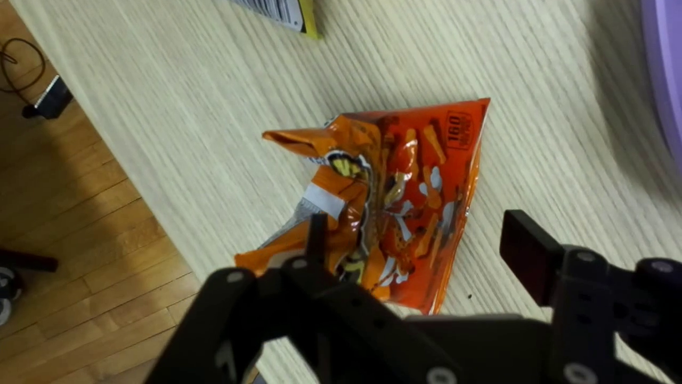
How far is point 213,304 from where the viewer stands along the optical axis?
10.1 centimetres

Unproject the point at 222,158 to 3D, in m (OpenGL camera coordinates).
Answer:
(-0.070, 0.020, -0.227)

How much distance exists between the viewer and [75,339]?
1112 mm

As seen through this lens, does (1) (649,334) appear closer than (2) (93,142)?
Yes

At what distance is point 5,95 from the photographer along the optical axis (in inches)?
40.42

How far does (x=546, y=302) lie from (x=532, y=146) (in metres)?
0.104

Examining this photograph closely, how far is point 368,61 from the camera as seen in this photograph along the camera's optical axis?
0.209 metres

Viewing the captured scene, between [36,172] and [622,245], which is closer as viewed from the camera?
[622,245]

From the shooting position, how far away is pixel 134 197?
101.8 centimetres

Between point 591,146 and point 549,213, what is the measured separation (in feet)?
0.133

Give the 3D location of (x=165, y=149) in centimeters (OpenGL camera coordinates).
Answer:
(-10.5, 2.5, -23.1)

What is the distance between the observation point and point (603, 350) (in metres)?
0.077

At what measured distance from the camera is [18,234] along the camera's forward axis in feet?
3.543

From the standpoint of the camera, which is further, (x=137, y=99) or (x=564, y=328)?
(x=137, y=99)

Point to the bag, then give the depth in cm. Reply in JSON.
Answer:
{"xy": [421, 203], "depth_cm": 18.2}

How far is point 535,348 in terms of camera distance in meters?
0.087

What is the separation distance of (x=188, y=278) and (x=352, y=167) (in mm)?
1000

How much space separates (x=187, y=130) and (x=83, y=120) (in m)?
0.980
